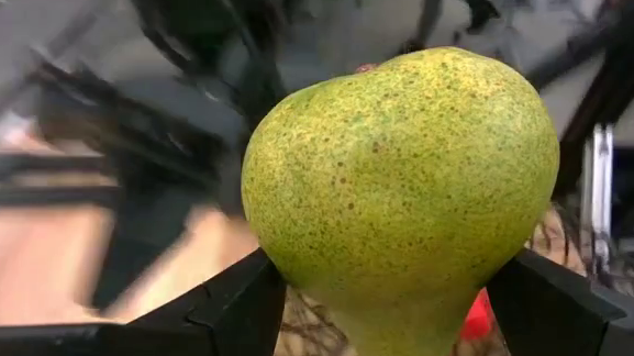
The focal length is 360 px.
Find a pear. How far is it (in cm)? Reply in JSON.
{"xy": [401, 190], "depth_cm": 7.2}
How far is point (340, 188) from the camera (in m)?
0.07
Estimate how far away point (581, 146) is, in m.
0.39
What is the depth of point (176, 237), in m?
0.18
